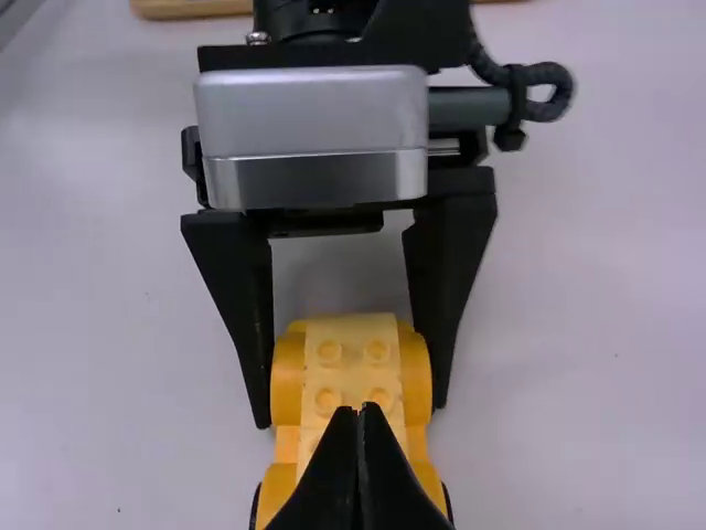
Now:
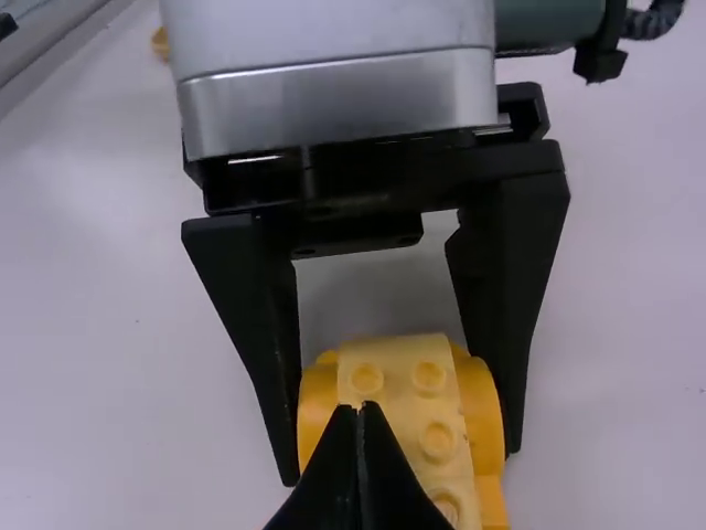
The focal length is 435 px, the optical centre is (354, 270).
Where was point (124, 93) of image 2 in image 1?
[112, 72]
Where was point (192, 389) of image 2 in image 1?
[204, 375]
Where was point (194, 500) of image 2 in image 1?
[213, 468]
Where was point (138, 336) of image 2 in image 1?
[152, 327]
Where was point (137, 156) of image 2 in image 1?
[133, 145]
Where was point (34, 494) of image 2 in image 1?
[79, 462]
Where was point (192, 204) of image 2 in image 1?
[191, 199]
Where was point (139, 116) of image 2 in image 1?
[131, 100]
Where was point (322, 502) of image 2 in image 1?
on the gripper
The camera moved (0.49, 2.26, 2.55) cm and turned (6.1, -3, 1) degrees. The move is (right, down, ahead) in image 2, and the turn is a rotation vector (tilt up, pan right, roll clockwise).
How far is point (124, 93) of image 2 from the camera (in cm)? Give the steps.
Match in image 1: (112, 72)
Lens distortion: small
Without the rotation = (112, 72) rotated by (-6.1, 3, -1) degrees = (147, 134)
Parallax in y = 134 - 93 = 41 px
Pixels from centre = 134 - 270 = -136 px
Depth = (focal length × move down - pixels from centre × move ahead) / parallax = (435 × 2.26 - (-136) × 2.55) / 41 = (983.1 - (-346.8)) / 41 = 1329.9 / 41 = 32.4 cm
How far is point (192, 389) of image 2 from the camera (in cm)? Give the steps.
Match in image 1: (204, 375)
Lens distortion: small
Without the rotation = (204, 375) rotated by (-6.1, 3, -1) degrees = (227, 426)
Parallax in y = 426 - 389 = 37 px
Pixels from centre = 426 - 270 = 156 px
Depth = (focal length × move down - pixels from centre × move ahead) / parallax = (435 × 2.26 - 156 × 2.55) / 37 = (983.1 - 397.8) / 37 = 585.3 / 37 = 15.8 cm
